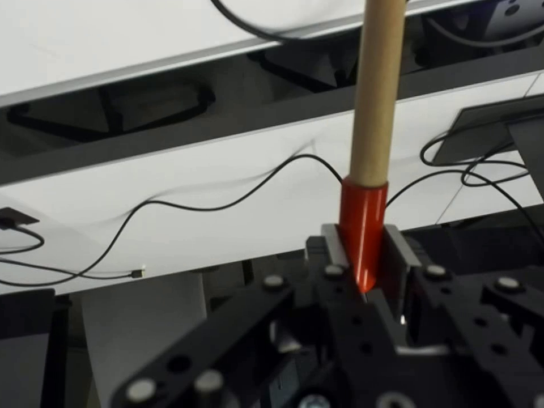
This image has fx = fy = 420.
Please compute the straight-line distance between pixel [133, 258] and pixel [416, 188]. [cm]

71.3

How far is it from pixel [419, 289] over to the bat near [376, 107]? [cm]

6.5

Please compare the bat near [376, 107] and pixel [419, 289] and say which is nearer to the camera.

pixel [419, 289]

